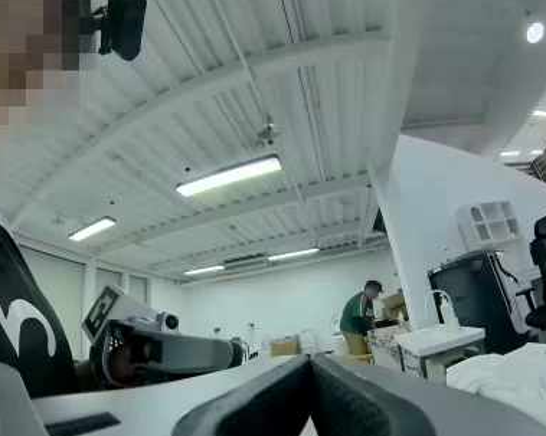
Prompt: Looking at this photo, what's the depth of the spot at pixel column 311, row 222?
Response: Close to 170.8 inches.

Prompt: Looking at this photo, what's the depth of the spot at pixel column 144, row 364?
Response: Close to 6.4 inches.

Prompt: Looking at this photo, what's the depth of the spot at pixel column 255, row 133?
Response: Close to 89.0 inches.

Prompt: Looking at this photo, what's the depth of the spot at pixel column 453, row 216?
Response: Close to 103.4 inches.

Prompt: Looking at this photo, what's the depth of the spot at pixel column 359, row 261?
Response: Close to 207.4 inches.

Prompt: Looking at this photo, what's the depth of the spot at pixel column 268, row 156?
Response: Close to 83.9 inches.

